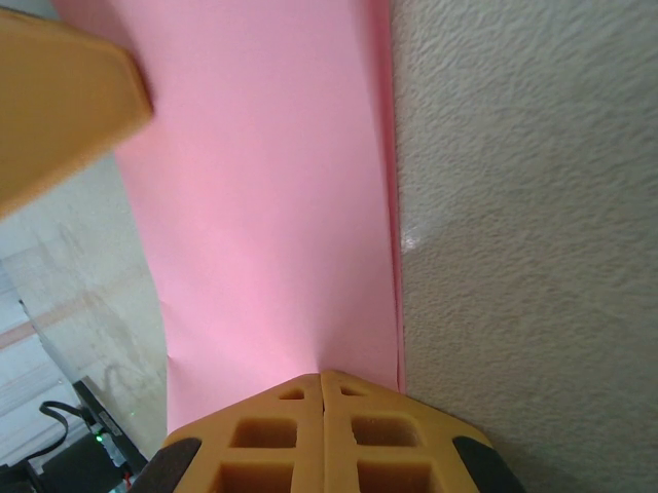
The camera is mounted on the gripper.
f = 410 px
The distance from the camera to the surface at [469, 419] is 2.6 inches.
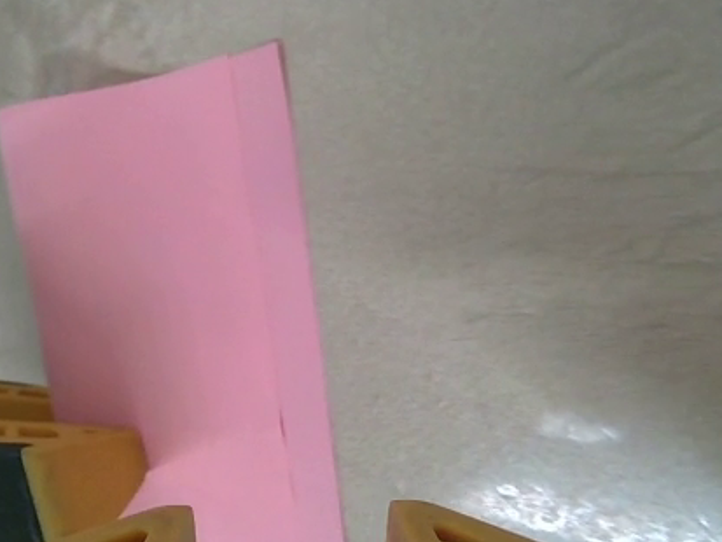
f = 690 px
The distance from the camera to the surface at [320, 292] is 5.7 inches.
